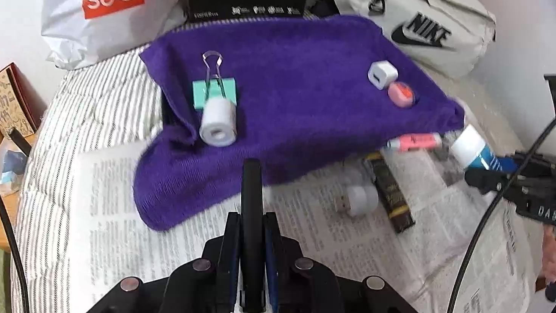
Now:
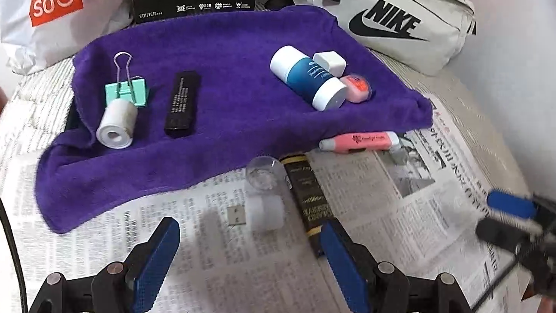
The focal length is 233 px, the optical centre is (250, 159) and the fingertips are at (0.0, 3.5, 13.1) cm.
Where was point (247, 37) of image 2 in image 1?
[309, 44]
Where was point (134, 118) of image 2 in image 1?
[235, 116]
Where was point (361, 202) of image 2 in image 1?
[419, 190]
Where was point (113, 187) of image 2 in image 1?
[223, 183]
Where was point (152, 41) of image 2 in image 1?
[223, 42]
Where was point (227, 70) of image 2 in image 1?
[298, 74]
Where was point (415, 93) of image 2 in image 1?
[453, 102]
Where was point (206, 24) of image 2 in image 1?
[272, 28]
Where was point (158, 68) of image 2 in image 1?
[234, 68]
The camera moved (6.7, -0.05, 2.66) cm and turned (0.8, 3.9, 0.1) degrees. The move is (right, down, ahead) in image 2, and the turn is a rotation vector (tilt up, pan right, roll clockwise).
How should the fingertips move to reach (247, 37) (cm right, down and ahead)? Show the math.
Same point in image 1: (309, 44)
Lens distortion: too large to triangulate
Estimated depth ≈ 28.0 cm
Right of the camera ≈ -0.3 cm
Down from the camera ≈ -16.2 cm
From the fingertips = (right, down, depth) − fingertips = (-0.3, -16.2, 28.0) − (0.0, 3.5, 13.1) = (-0.3, -19.7, 14.9) cm
Would closing now pinch that exact spot? no
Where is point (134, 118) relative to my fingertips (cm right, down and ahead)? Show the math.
Same point in image 1: (235, 116)
Lens distortion: too large to triangulate
Estimated depth ≈ 17.0 cm
Right of the camera ≈ -9.3 cm
Down from the camera ≈ -3.4 cm
From the fingertips = (right, down, depth) − fingertips = (-9.3, -3.4, 17.0) − (0.0, 3.5, 13.1) = (-9.3, -6.9, 3.9) cm
Would closing now pinch that exact spot? no
